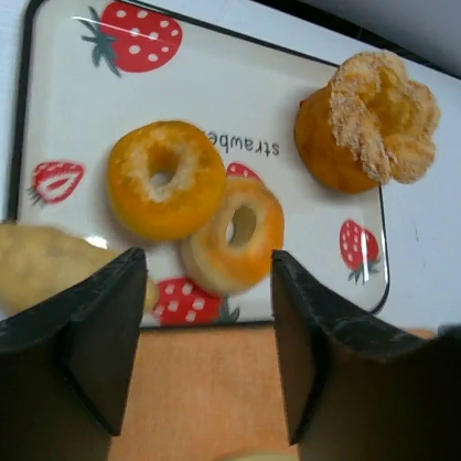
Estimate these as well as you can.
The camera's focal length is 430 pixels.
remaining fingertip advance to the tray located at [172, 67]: 25 cm
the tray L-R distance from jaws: 4 cm left
